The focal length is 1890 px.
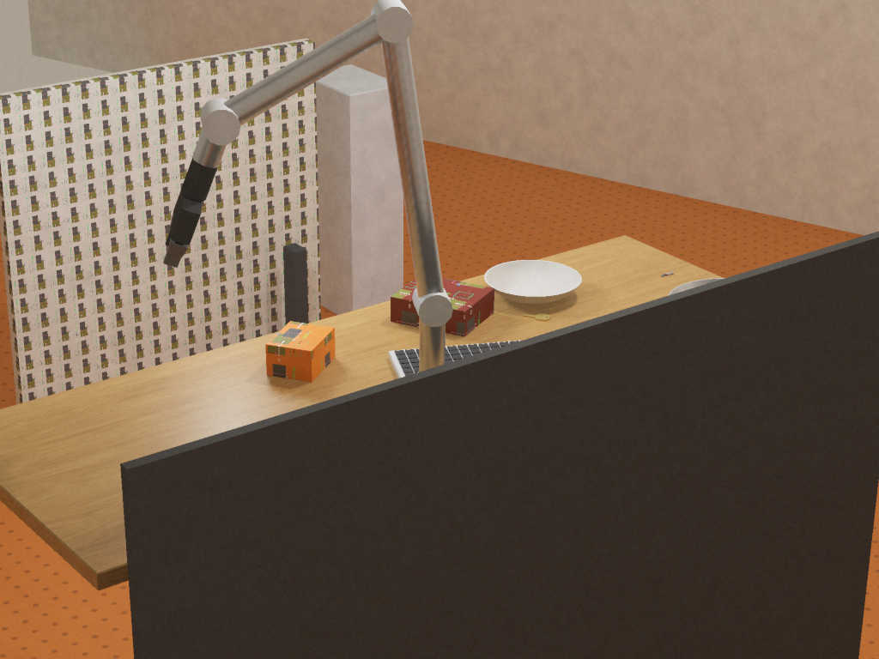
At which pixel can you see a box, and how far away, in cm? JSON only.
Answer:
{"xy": [300, 351], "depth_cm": 323.9}

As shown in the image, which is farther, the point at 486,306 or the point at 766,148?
the point at 766,148

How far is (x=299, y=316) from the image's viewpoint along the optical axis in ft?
16.44

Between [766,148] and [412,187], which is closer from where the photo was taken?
[412,187]

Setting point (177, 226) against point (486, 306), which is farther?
point (486, 306)

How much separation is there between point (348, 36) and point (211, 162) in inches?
11.33

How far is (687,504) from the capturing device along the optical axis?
10.479ft

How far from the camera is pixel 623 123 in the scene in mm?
6905

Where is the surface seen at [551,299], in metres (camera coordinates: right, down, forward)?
(0.210, -0.057, 3.536)

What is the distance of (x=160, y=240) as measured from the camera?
15.796 ft

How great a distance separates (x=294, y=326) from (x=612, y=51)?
12.298 feet

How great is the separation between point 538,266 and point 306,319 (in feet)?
4.78

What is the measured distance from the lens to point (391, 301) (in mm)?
3481

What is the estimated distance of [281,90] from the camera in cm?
290.6

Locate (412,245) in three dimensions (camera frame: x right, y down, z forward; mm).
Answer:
(-44, -137, 3080)

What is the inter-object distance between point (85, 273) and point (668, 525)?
2.04m

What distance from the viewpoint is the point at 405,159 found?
3.01 meters

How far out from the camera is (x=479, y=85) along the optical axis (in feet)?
23.66
